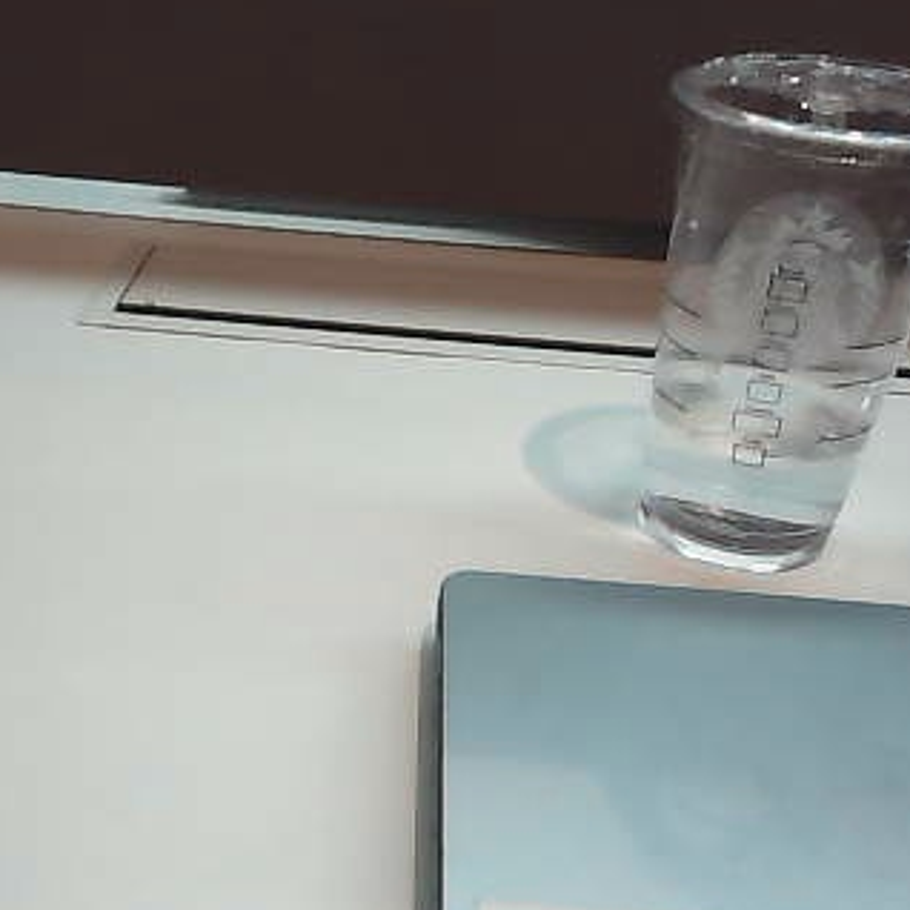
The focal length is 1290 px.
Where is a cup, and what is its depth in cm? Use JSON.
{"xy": [831, 170], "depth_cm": 35.8}
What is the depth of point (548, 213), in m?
0.687
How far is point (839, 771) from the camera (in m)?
0.318
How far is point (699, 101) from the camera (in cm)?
37.9
